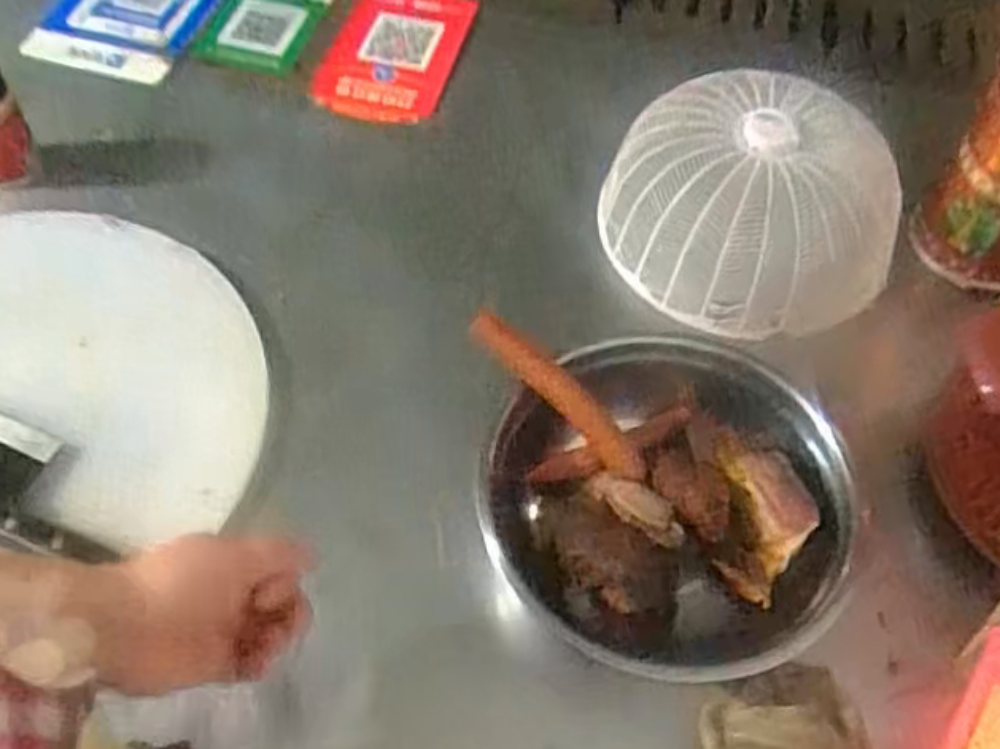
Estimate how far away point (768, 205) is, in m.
0.737
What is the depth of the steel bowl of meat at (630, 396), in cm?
64.6
